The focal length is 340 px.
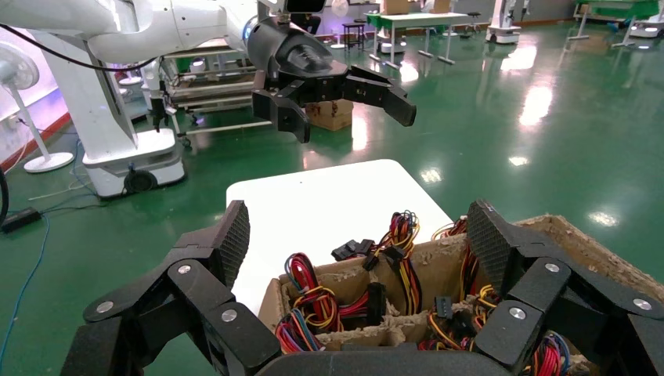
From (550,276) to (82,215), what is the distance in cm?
222.4

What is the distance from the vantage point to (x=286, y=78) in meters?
0.36

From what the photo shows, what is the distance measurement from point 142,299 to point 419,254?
37.4 centimetres

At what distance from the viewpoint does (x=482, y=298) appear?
1.173 feet

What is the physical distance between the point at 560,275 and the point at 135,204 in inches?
84.36

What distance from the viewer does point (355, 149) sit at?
2.41 metres

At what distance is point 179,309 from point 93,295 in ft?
5.30

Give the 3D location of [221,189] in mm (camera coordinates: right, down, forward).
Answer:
(-668, -11, 2017)

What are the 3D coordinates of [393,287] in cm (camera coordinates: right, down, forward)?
(7.3, 11.8, 41.8)

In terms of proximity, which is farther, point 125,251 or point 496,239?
point 125,251

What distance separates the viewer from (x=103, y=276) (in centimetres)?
144.8

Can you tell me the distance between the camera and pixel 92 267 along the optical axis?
1.50 m

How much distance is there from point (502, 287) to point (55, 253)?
200.2 cm

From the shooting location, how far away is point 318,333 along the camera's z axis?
1.231 feet

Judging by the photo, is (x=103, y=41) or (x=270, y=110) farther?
(x=103, y=41)

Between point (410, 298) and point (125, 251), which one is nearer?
point (410, 298)

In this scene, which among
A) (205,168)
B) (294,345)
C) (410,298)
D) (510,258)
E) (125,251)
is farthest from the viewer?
(205,168)

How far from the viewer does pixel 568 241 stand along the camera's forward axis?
1.460 feet

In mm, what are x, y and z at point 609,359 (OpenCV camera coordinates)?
(72, 44, 89)

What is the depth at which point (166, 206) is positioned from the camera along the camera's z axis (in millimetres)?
1872

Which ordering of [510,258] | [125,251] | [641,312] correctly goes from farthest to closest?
[125,251], [510,258], [641,312]

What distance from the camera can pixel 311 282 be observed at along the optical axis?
0.36 metres

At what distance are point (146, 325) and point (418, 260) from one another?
37.6 cm
